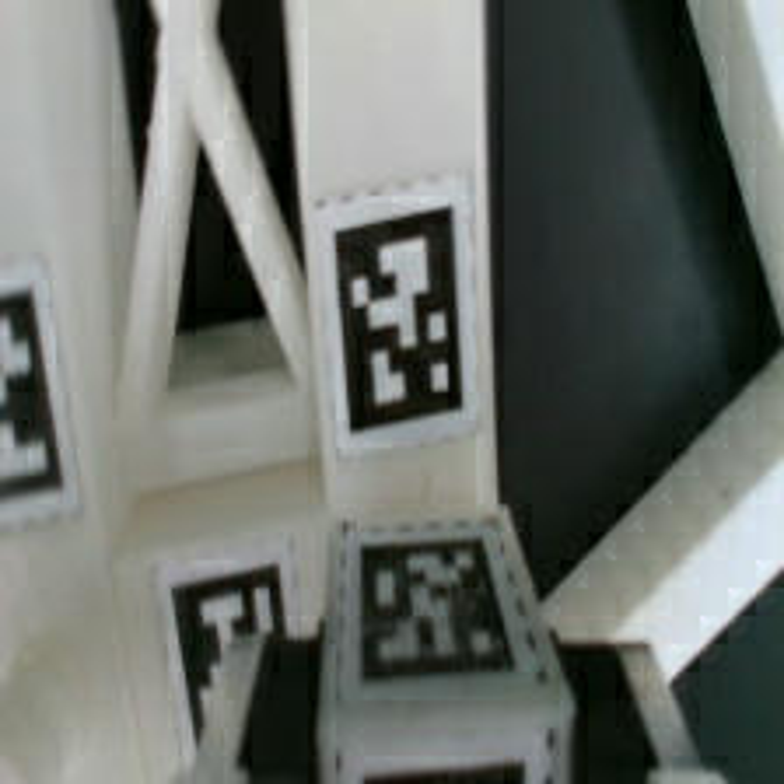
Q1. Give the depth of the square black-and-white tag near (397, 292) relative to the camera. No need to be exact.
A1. 9 centimeters.

